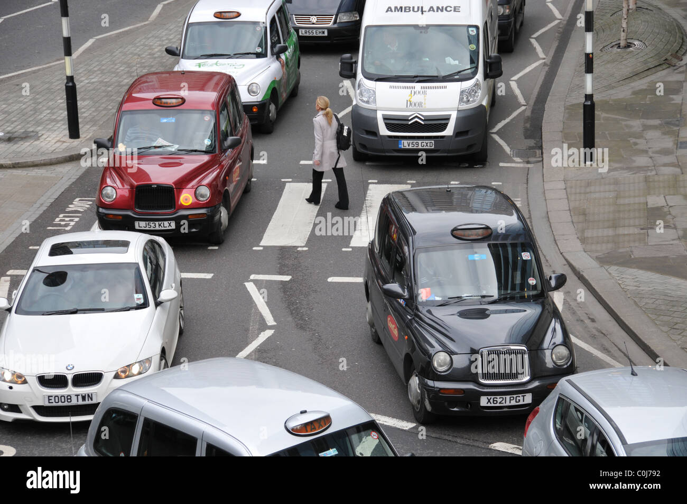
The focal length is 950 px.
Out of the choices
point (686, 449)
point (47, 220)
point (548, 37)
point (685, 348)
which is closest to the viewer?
point (686, 449)

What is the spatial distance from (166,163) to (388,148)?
14.4 ft

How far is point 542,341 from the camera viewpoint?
920 centimetres

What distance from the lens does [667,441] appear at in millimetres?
6148

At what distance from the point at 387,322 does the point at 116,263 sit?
10.1ft

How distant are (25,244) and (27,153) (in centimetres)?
415

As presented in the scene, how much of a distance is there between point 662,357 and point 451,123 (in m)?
7.20

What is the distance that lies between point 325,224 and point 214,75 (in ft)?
11.3

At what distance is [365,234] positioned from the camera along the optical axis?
48.3 feet

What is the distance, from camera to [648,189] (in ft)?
50.8

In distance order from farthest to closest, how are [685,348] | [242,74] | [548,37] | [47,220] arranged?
[548,37], [242,74], [47,220], [685,348]

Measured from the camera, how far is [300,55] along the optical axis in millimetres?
24906

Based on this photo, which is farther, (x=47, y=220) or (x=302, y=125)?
(x=302, y=125)

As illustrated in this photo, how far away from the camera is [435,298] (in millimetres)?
9734

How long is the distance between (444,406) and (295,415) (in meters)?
3.37

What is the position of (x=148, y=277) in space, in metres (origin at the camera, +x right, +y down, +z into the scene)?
(-2.18, 0.28, 10.55)

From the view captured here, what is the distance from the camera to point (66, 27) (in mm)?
18156

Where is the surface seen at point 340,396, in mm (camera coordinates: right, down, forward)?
(-20, 990, 6473)

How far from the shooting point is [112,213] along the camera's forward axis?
13969 millimetres

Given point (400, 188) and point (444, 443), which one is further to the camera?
point (400, 188)

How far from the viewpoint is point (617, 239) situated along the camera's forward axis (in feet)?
45.7

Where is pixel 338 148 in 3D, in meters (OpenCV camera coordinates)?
(-0.08, -1.69, 15.41)

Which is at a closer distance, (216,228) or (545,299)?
(545,299)
